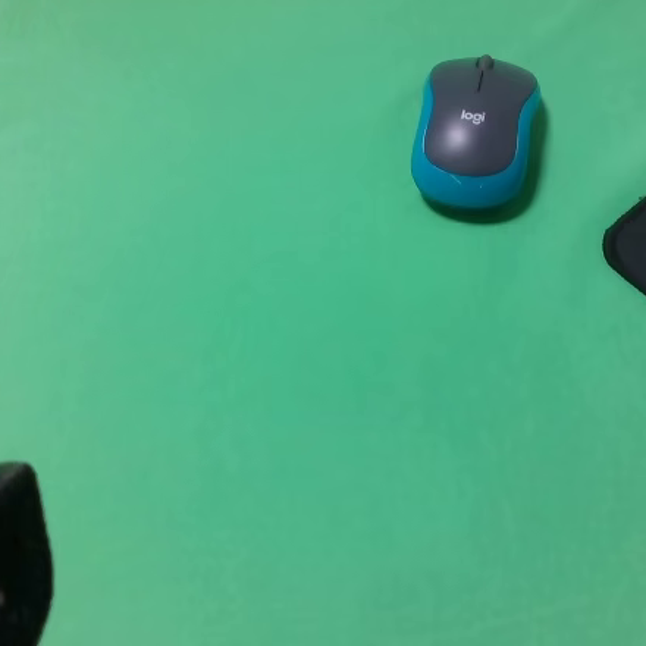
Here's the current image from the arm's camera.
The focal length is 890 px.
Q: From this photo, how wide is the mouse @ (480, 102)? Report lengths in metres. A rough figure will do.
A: 0.05 m
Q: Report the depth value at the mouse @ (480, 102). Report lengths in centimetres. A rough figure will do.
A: 42 cm
